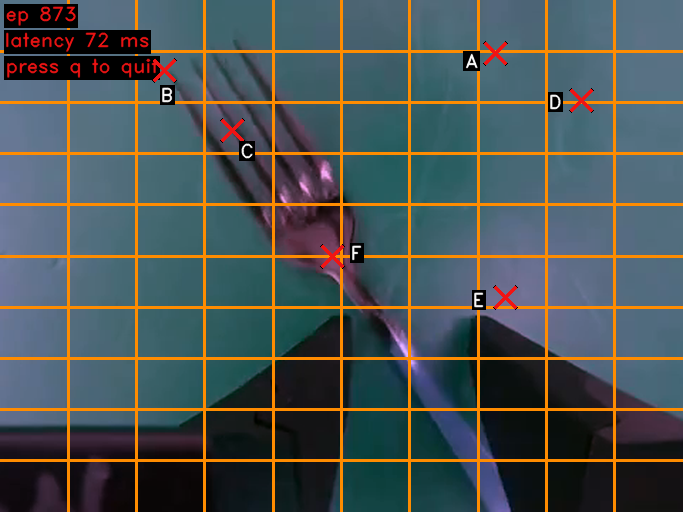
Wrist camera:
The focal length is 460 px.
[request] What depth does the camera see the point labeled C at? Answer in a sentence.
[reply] The point labeled C lies at roughly 120 millimetres from the camera.
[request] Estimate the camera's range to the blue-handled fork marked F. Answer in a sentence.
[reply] The distance from the camera to the blue-handled fork marked F is 111 millimetres.
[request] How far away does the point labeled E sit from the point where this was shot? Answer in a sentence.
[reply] The point labeled E is at a depth of 111 millimetres.
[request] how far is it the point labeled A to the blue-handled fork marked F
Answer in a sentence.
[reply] The Euclidean distance from the point labeled A to the blue-handled fork marked F measures 71 millimetres.
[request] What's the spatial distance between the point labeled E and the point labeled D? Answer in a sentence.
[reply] Measured in 3D, the distance from the point labeled E to the point labeled D is 57 millimetres.
